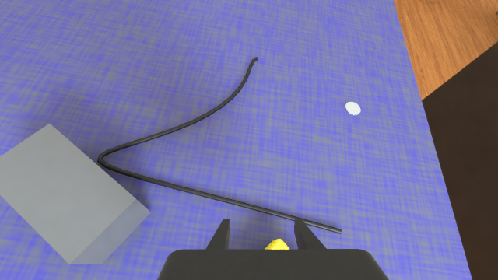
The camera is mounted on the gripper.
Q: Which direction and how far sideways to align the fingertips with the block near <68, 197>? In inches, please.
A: left by 5.7 in
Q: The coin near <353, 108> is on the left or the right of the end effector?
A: right
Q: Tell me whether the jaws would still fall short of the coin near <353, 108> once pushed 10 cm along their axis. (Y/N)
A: Y
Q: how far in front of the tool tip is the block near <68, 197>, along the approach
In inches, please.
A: 0.8 in
